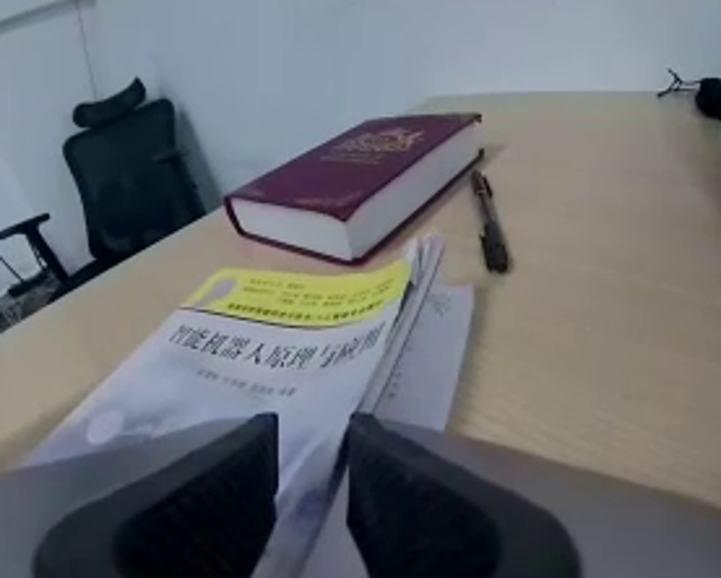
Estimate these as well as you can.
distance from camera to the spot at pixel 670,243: 21.6 centimeters
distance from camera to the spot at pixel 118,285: 34.1 centimeters
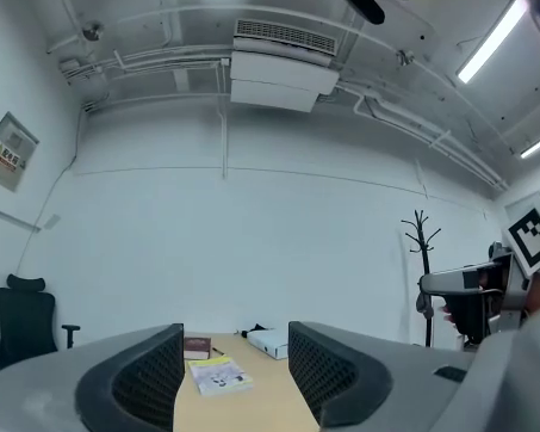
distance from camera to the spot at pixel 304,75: 148.0 centimeters
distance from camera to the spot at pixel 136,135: 151.1 centimeters
